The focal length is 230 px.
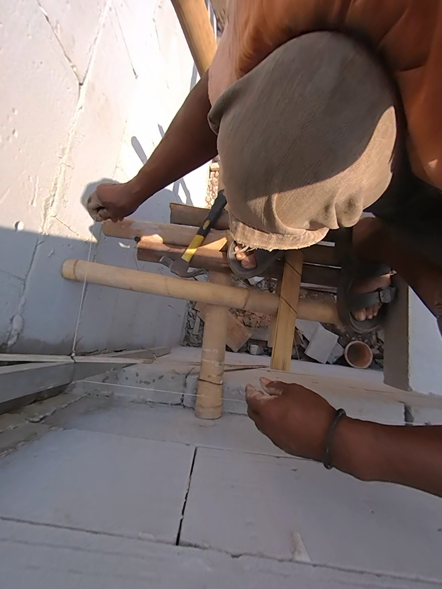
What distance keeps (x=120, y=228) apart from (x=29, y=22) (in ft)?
1.210

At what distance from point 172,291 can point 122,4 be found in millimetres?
870

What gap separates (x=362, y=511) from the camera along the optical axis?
0.290m

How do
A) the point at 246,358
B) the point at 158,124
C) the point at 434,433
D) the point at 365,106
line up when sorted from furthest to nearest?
the point at 246,358 > the point at 158,124 > the point at 434,433 > the point at 365,106

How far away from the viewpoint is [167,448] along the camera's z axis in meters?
0.385

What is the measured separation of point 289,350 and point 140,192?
19.25 inches

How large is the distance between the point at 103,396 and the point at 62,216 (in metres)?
0.467

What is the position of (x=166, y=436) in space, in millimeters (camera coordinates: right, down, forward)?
(-100, 260, 421)

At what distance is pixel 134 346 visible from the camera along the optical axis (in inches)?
43.83

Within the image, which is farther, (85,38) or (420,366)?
(85,38)

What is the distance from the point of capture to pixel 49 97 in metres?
0.459

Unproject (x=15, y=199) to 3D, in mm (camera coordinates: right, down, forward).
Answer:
(-368, -171, 412)

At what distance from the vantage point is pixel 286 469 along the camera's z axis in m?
0.373

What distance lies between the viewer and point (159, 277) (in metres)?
0.569

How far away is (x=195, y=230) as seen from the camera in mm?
606

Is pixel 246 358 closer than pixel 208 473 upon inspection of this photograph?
No

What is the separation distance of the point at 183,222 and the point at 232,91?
1.602 feet

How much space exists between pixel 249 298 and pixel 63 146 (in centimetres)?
54.3

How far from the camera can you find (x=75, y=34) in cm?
50.8

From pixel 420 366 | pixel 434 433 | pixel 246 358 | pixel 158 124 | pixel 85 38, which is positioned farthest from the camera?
pixel 246 358

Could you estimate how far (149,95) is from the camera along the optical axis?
948 millimetres

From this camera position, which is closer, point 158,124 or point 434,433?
point 434,433

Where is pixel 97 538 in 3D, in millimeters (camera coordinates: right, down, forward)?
(-111, 218, 205)
